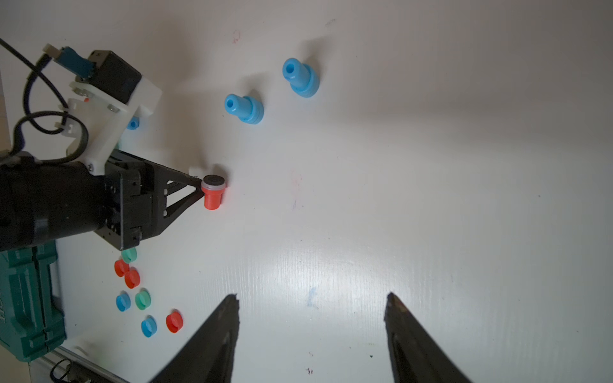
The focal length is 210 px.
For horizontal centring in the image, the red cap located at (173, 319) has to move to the right.
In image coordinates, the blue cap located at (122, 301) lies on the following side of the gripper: left.
